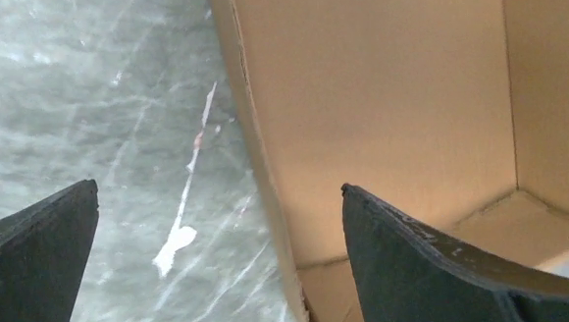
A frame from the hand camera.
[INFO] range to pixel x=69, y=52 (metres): 0.19
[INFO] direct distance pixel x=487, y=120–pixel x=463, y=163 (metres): 0.03
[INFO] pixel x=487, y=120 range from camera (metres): 0.29
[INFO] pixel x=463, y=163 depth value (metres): 0.29
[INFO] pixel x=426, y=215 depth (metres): 0.29
